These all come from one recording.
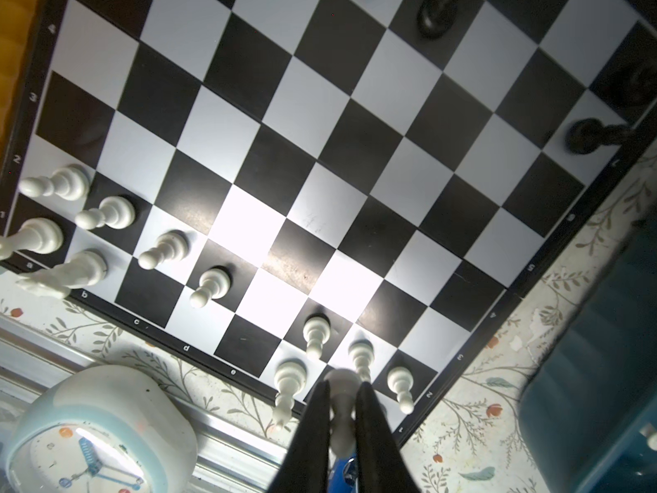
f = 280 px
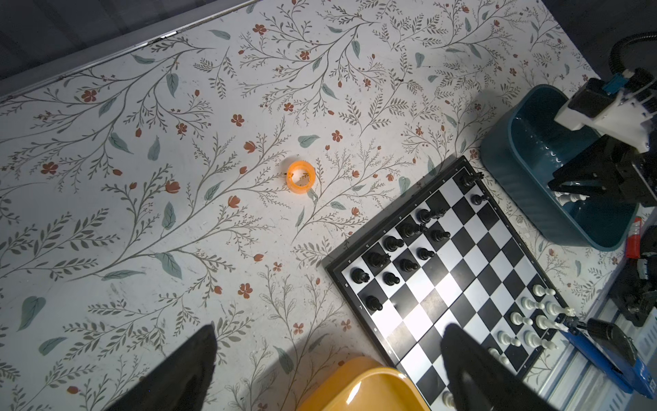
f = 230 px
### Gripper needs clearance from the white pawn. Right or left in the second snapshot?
left

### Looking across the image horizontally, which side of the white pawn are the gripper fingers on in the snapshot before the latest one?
right

